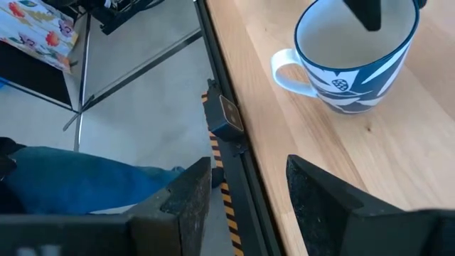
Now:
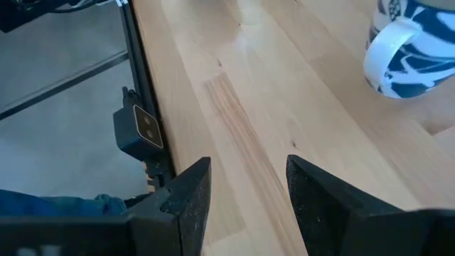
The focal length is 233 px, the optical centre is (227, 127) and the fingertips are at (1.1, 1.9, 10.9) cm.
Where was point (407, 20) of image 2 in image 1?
out of view
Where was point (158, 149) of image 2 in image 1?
[240, 132]
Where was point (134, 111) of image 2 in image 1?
[221, 100]
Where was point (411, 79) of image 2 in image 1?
out of view
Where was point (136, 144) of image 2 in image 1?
[224, 127]
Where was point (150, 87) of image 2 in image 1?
[227, 76]
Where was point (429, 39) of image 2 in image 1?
out of view
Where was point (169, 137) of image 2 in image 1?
[246, 120]
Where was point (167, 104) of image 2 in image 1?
[243, 91]
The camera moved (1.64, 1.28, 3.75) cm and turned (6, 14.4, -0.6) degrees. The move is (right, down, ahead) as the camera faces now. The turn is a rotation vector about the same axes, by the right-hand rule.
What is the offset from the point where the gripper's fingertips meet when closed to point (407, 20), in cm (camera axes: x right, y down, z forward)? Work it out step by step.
Match in image 1: out of view, so can't triangulate
Depth ≈ 15.4 cm
Right of the camera ≈ 12.1 cm
Down from the camera ≈ -7.2 cm
Offset = (right, down, depth) - fingertips = (12.1, -7.2, 15.4) - (1.1, 1.9, 10.9) = (11.0, -9.1, 4.5) cm
Between the fingers? no
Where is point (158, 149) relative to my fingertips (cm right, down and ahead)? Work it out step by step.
Match in image 1: (240, 132)
Lens distortion: small
With the camera's turn undone = (240, 132) rotated by (-6, -14.4, 0.6) degrees = (180, 157)
Shift in x = 180 - 158 = 22 px
Pixels from centre = 180 - 227 = -47 px
Depth = (focal length · move right - pixels from centre · move ahead) / shift = (233 · 1.64 - (-47) · 3.75) / 22 = (382.12 - (-176.25)) / 22 = 558.37 / 22 = 25.4 cm
Right of the camera = (x - centre x) · depth / focal length = (158 - 227) · 25.4 / 233 = -7.5 cm
Down from the camera = (y - centre y) · depth / focal length = (149 - 127) · 25.4 / 233 = 2.4 cm
Offset = (right, down, depth) - fingertips = (-7.5, 2.4, 25.4) - (1.1, 1.9, 10.9) = (-8.6, 0.5, 14.5) cm
Between the fingers? no
